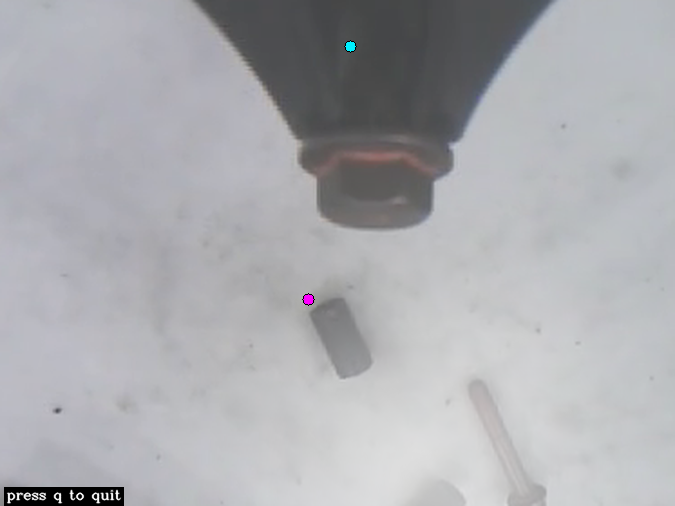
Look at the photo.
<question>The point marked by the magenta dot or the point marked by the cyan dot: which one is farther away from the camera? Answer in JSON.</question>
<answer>{"value": "point marked by the magenta dot"}</answer>
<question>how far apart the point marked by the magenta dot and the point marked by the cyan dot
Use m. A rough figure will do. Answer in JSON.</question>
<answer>{"value_m": 0.30}</answer>
